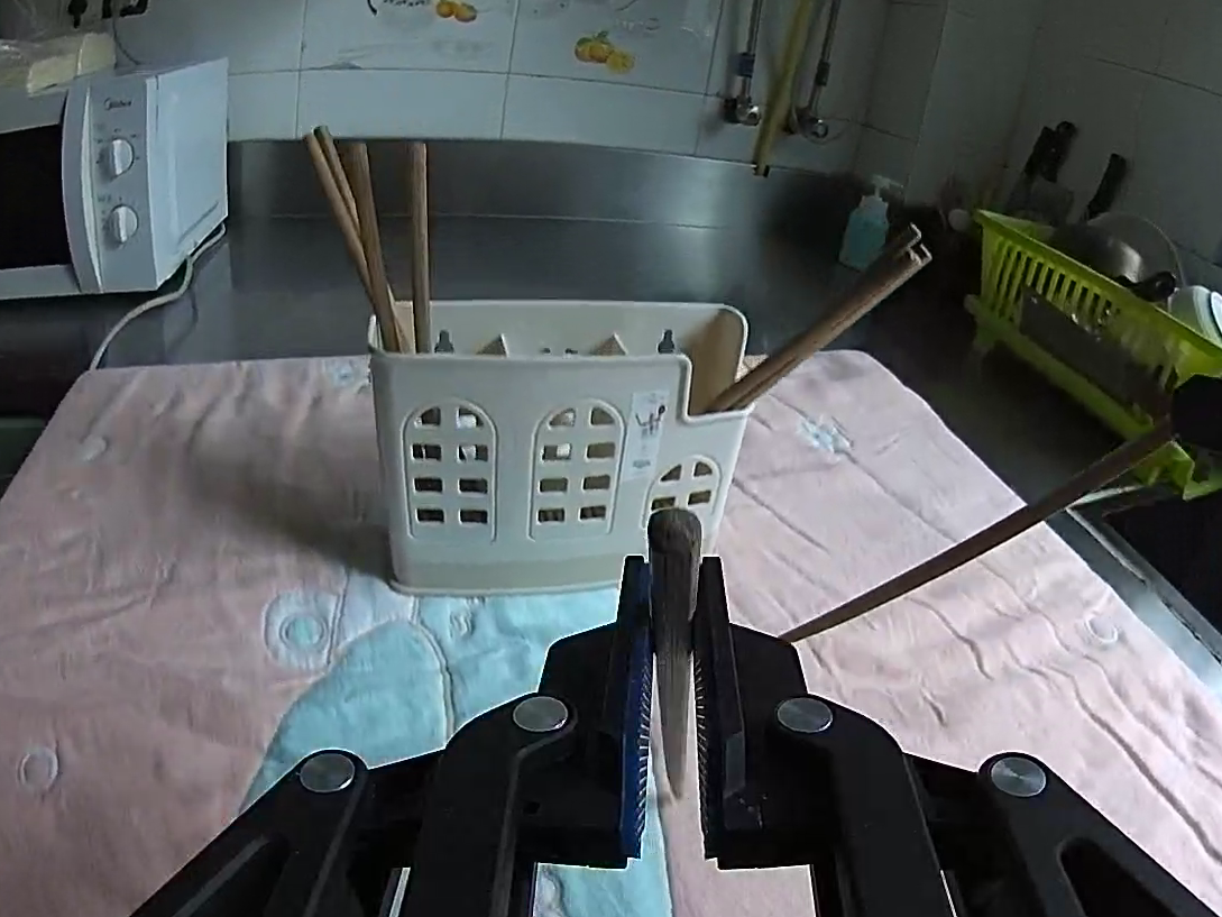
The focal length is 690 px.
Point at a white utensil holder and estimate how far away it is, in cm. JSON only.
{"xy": [530, 443], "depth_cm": 32.2}
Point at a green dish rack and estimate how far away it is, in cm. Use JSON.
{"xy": [1021, 266], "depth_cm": 79.8}
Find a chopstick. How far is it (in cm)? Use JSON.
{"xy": [903, 256], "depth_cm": 29.8}
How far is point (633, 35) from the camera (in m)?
1.001
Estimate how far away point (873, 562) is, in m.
0.438
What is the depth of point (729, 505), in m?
0.469
